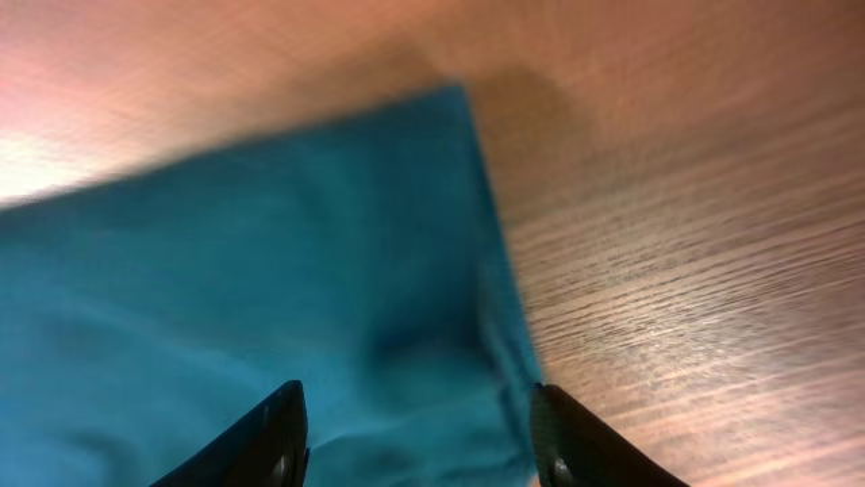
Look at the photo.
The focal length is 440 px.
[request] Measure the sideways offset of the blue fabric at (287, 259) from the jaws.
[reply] left 4.6 centimeters
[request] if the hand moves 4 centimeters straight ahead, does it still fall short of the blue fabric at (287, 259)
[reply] yes
